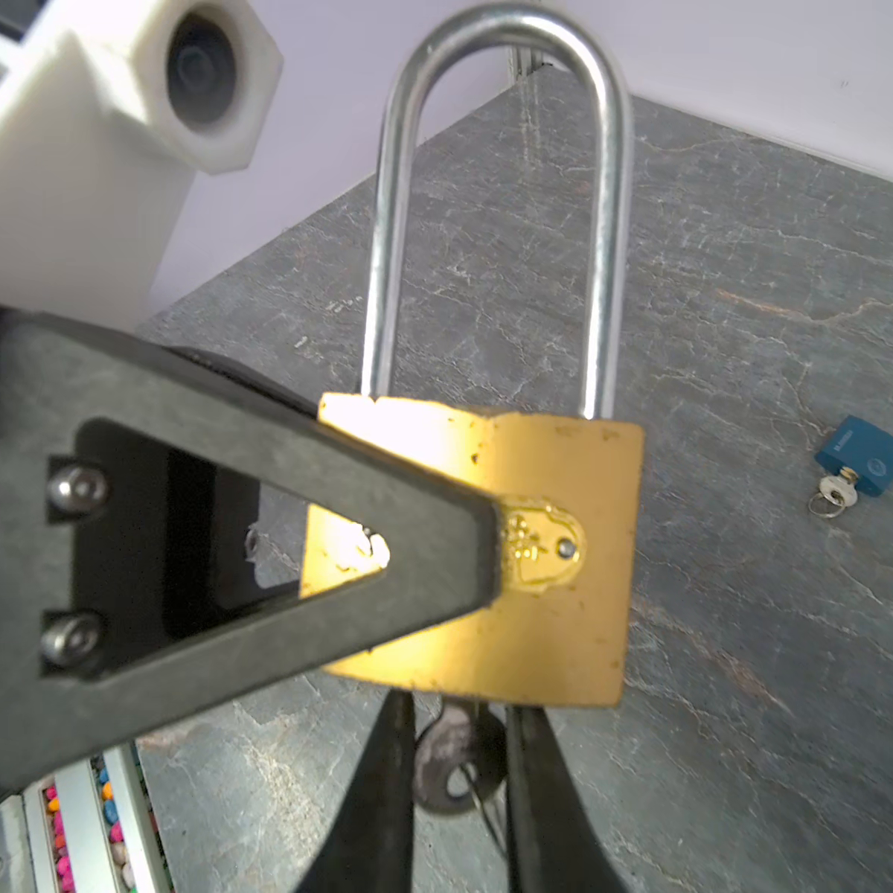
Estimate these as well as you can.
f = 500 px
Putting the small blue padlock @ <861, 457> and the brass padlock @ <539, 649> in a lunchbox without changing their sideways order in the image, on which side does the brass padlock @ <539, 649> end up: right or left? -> Left
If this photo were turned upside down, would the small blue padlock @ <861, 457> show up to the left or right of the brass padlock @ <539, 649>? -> Left
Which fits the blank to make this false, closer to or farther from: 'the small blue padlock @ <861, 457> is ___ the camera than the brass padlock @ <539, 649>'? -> Closer to
